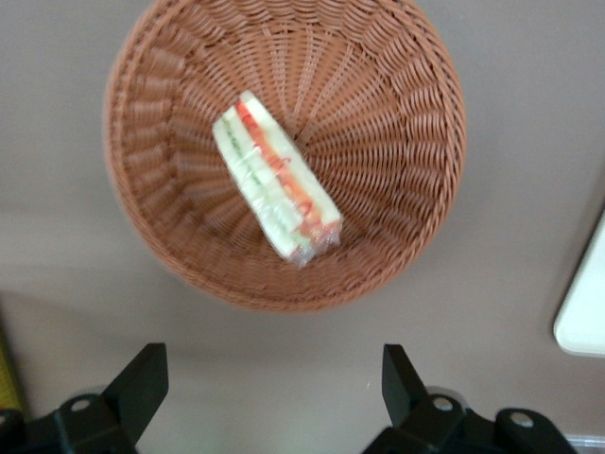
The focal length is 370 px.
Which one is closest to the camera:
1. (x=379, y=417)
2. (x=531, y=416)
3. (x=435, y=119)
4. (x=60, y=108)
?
(x=531, y=416)

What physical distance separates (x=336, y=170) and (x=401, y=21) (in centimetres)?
13.3

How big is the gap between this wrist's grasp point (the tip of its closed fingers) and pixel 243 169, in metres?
0.159

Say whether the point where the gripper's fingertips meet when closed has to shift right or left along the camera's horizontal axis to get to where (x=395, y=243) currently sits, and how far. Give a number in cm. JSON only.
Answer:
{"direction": "right", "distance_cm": 9.8}

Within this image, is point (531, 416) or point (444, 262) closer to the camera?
point (531, 416)

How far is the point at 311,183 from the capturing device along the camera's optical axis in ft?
0.848

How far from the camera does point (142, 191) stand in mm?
325

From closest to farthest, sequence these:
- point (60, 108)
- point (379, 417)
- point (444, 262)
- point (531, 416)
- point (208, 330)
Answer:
1. point (531, 416)
2. point (60, 108)
3. point (444, 262)
4. point (208, 330)
5. point (379, 417)

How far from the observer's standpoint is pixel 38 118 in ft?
1.121

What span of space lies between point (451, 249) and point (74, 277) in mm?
417

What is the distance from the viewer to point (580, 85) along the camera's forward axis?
0.324m

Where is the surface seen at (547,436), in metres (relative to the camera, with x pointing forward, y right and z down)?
(0.091, 0.060, 0.051)

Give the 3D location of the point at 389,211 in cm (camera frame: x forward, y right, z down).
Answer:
(35.9, 8.3, -2.0)

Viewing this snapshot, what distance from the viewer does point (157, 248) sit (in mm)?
332

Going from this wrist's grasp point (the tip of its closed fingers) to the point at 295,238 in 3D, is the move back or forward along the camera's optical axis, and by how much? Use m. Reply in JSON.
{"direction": "forward", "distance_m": 0.084}

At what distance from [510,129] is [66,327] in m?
0.533

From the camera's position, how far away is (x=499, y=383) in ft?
1.525

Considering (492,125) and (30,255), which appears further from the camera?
(30,255)

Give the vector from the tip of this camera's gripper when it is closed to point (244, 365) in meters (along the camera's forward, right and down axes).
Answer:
(0.295, -0.064, 0.115)

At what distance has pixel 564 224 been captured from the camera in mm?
377

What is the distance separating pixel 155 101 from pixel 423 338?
0.382 m

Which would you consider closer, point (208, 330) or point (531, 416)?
point (531, 416)

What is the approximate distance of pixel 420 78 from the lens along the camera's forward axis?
29.3cm

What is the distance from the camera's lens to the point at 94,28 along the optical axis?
312mm

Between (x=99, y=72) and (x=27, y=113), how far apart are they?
0.271 feet

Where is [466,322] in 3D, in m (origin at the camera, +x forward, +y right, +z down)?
(0.427, 0.189, 0.105)

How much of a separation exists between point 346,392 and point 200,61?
41.4 cm
